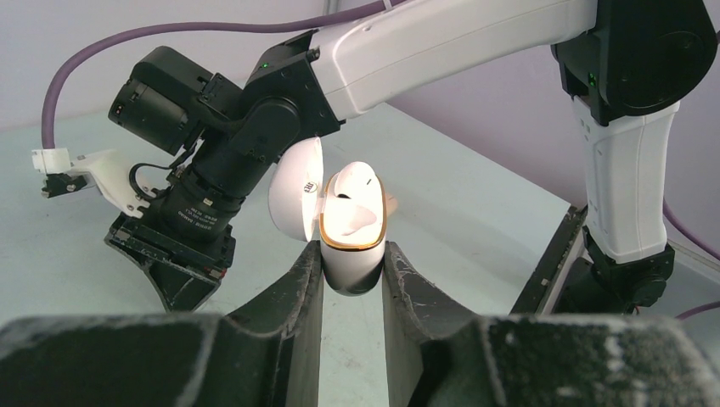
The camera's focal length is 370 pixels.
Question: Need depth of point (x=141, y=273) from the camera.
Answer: The camera is 40.6 cm from point (x=141, y=273).

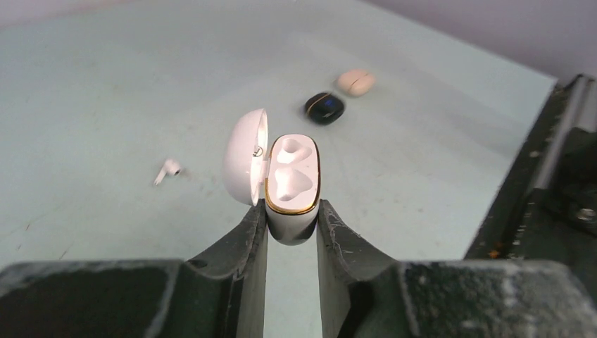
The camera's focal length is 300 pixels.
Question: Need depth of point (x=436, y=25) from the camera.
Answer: The camera is 67.9 cm from point (x=436, y=25).

